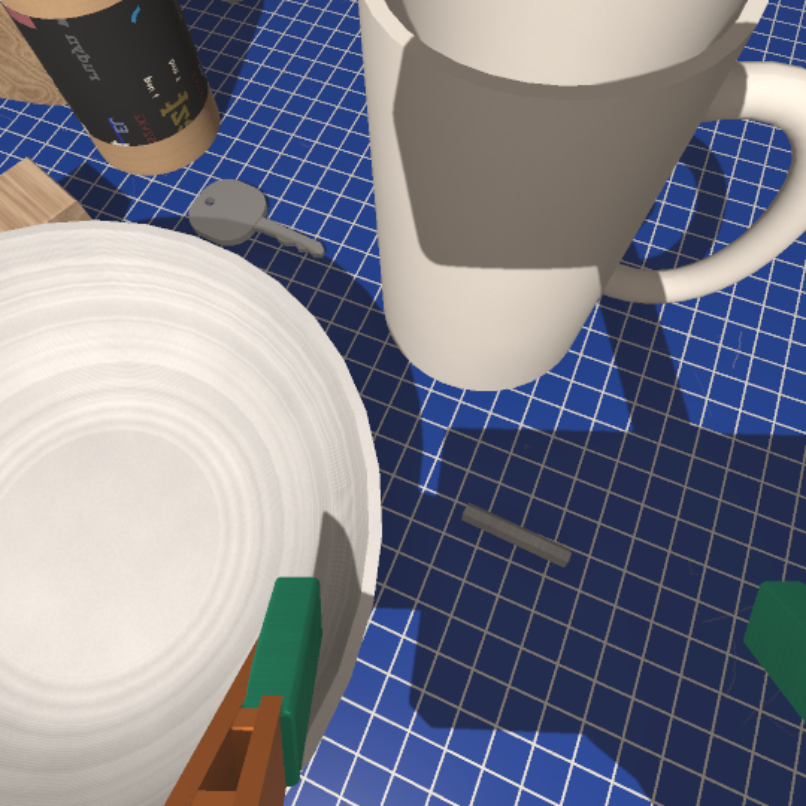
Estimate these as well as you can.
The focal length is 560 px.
(1) The distance from the gripper fingertips to the key is what, in centimeters? A rough figure will do. Reply in plain English.
Solution: The key lies roughly 17 centimeters from the fingertips.
(2) In the gripper frame, how far must I translate up or down so I'm aligned with the mug, in centimeters? A rough figure will do. Reply in plain English.
Solution: In the end effector frame, the vertical misalignment between the approach axis and the mug is 9 centimeters up.
(3) Which way should you move, and how far in each direction, so you point directly at the block, in centimeters? A rough figure will do. Reply in plain English.
Solution: Relative to where the gripper currently aims, the block lies 16 centimeters left and 8 centimeters up.
(4) How far are the gripper fingertips from the bowl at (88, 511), in centimeters? A rough figure will do. Reply in plain English.
Solution: The straight-line distance between the gripper tips and the bowl is 14 centimeters.
(5) What is the fingertip distance to the driver bit, in centimeters? A rough figure will do. Reply in plain English.
Solution: The driver bit lies roughly 4 centimeters from the fingertips.
